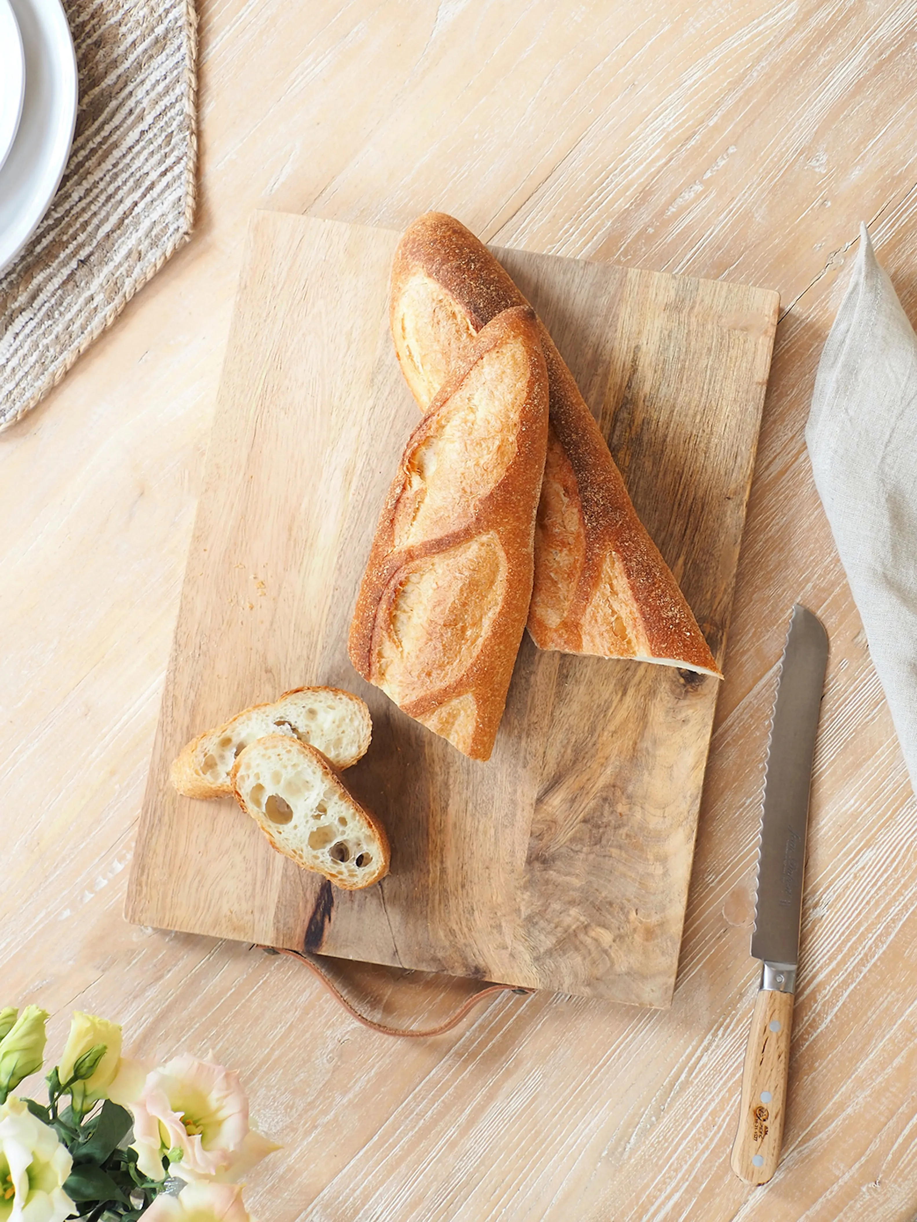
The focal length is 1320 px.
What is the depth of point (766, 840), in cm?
75.1
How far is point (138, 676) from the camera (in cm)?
78.1
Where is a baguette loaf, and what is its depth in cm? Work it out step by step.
Position in the image: (581, 469)
Opposite edges: (412, 224), (669, 664)
Apparent size = √((669 - 412)² + (664 - 224)²) = 510 px
True size ≈ 27.3 cm
Distance = focal length · true size / apparent size = 1320 · 27.3 / 510 = 70.7 cm
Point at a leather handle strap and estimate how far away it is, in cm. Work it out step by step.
Position in the image: (383, 1027)
Opposite edges: (258, 948), (532, 992)
Apparent size = √((532 - 258)² + (992 - 948)²) = 278 px
True size ≈ 15.7 cm
Distance = focal length · true size / apparent size = 1320 · 15.7 / 278 = 74.5 cm
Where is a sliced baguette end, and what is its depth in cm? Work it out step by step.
Position in the image: (276, 716)
Opposite edges: (171, 770), (367, 709)
Apparent size = √((367 - 171)² + (770 - 709)²) = 205 px
True size ≈ 11.3 cm
Distance = focal length · true size / apparent size = 1320 · 11.3 / 205 = 72.8 cm
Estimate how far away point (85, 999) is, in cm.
77.1
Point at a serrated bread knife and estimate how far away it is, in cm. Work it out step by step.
Position in the image: (780, 897)
Opposite edges: (756, 1181), (805, 609)
Apparent size = √((805 - 756)² + (1181 - 609)²) = 574 px
True size ≈ 32.6 cm
Distance = focal length · true size / apparent size = 1320 · 32.6 / 574 = 75.0 cm
